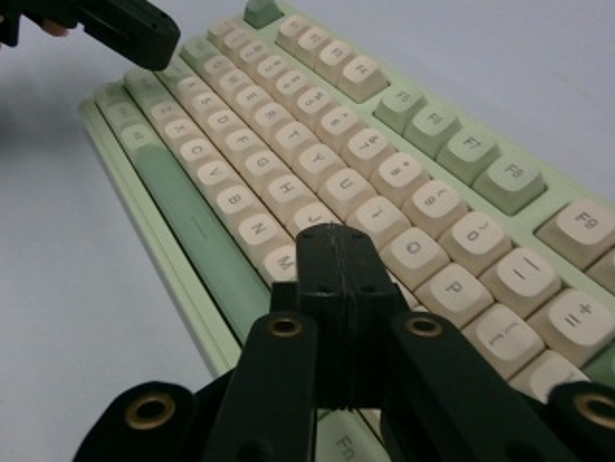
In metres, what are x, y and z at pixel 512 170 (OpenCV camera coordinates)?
(0.072, -0.021, 0.149)

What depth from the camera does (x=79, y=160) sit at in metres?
0.24

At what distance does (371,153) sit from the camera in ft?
0.55

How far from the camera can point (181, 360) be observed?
0.526 ft

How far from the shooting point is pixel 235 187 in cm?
17.1

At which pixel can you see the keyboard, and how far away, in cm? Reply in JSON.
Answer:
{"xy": [348, 145], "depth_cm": 17.2}

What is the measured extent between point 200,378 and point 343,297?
10.6cm

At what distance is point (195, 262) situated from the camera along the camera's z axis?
0.16m

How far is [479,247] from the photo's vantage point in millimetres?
137

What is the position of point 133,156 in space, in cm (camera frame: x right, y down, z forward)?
(-8.2, -3.5, 19.4)

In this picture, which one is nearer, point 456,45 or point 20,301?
point 20,301

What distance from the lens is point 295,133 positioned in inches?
7.22

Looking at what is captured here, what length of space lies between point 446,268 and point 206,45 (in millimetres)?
185

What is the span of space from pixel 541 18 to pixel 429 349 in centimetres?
28.7

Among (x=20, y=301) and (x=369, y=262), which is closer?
(x=369, y=262)

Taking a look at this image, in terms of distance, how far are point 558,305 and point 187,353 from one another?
129 mm

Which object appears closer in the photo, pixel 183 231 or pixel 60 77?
pixel 183 231

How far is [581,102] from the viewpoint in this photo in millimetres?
219
